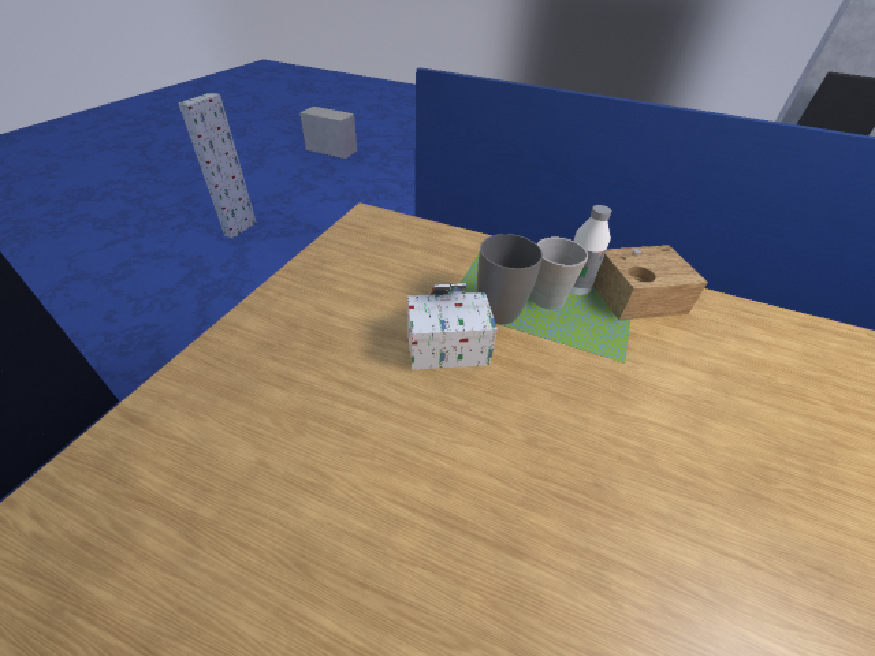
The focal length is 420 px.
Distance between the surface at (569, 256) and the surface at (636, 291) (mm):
124
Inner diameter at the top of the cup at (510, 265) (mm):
92
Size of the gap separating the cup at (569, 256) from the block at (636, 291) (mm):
63
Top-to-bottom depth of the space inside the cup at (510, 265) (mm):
120
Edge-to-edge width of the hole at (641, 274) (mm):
45
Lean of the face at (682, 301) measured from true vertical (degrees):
0
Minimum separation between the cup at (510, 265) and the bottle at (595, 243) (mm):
99
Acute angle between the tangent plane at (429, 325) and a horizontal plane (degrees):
1
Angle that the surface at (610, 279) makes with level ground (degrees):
90
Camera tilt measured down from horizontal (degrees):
44
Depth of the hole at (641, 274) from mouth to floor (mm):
22
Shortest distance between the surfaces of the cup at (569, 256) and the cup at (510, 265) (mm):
11
